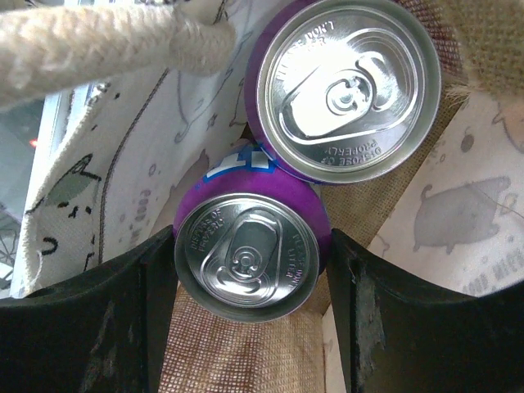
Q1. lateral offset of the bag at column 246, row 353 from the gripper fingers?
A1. left: 9 mm

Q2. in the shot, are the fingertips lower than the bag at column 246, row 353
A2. no

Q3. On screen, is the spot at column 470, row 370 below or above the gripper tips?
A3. below

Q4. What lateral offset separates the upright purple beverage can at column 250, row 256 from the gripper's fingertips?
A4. left: 3 mm

